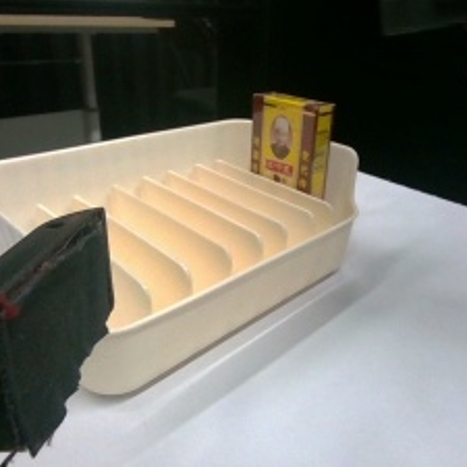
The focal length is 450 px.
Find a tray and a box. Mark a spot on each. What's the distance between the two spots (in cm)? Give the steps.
Tray: at (229, 218), depth ≈ 27.8 cm
Box: at (291, 119), depth ≈ 32.4 cm
Gap across the image ≈ 8.3 cm
Depth gap = 32.4 − 27.8 = 4.6 cm
Total distance = √(gap across the image² + depth gap²) = √(8.3² + 4.6²) = 9.5 cm
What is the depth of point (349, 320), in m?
0.298
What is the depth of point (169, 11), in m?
1.291
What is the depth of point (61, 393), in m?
0.073
